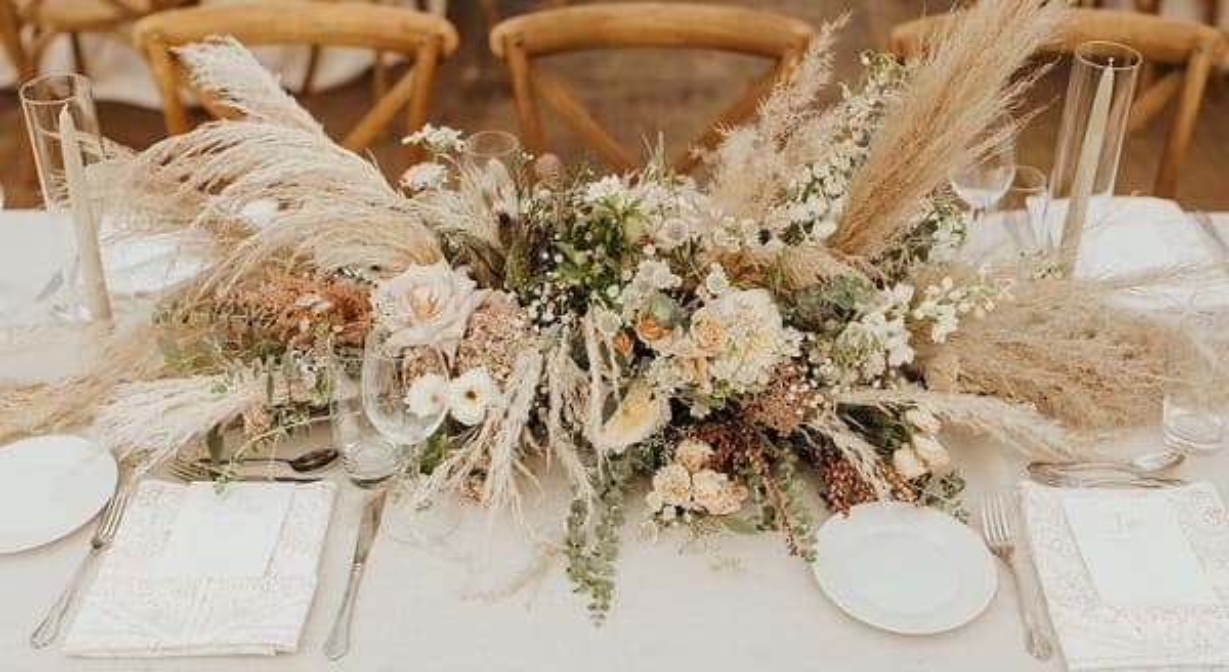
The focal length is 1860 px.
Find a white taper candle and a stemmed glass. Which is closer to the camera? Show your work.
White taper candle: at (1086, 171), depth ≈ 191.2 cm
Stemmed glass: at (404, 416), depth ≈ 166.8 cm
Depths: 166.8 < 191.2
Closer: stemmed glass
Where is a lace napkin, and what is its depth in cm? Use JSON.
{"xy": [195, 595], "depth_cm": 161.5}
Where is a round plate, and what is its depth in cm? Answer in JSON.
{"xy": [904, 568], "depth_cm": 165.1}
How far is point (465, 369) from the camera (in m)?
1.701
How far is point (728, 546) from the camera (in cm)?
168.5
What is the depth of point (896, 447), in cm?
171.2
